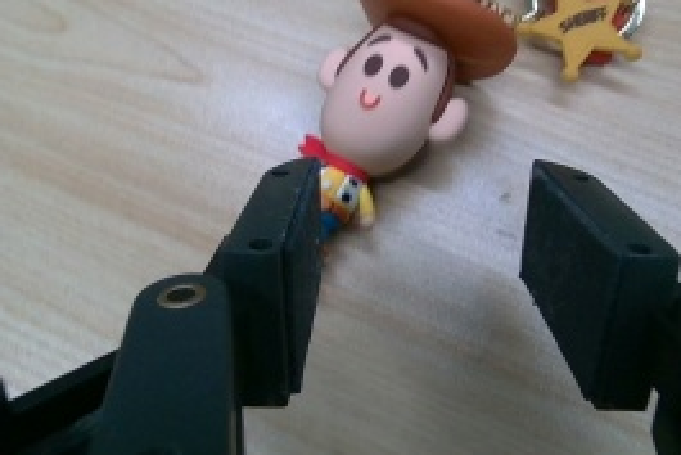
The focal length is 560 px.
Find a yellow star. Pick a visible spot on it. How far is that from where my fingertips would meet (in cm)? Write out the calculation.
Where the fingertips would meet: at (423, 217), depth ≈ 11.2 cm
Yellow star: at (579, 32), depth ≈ 13.6 cm
Forward = object depth - fingertip depth = 13.6 - 11.2 = 2.4 cm
Right of the fingertips ≈ 4.0 cm
Down from the fingertips ≈ -4.4 cm
Distance = sqrt(forward^2 + right^2 + down^2) = sqrt(2.4^2 + 4.0^2 + (-4.4)^2) = 6.4 cm
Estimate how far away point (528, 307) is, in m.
0.118
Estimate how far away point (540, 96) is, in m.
0.141
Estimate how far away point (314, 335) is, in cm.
11.7
